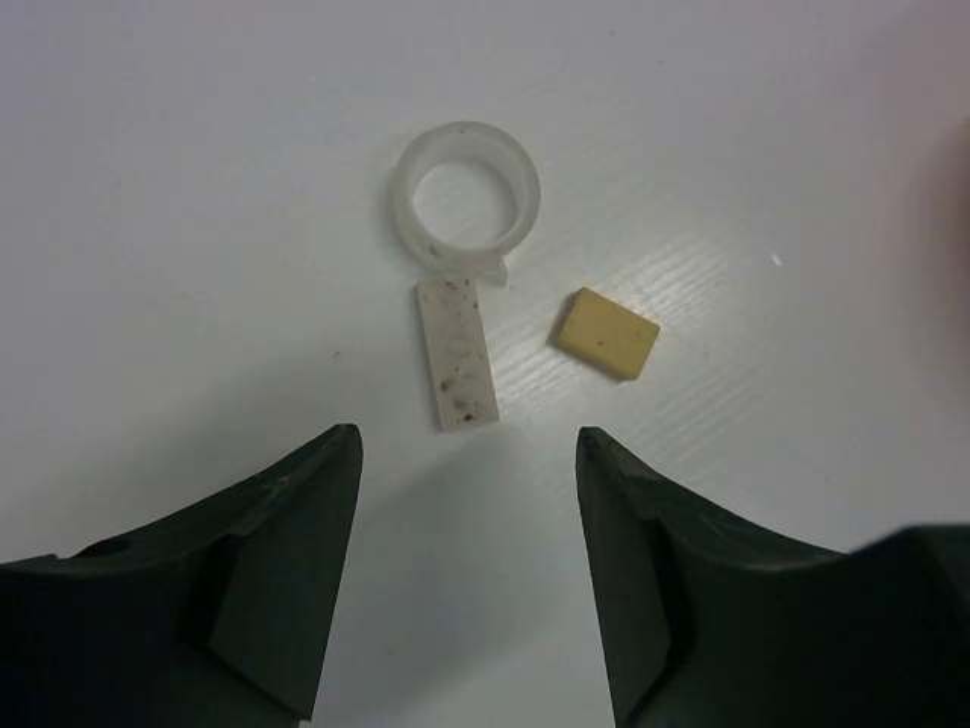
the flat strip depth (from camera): 214 mm
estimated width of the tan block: 34 mm
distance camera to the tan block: 213 mm
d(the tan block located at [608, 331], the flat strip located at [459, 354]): 54 mm
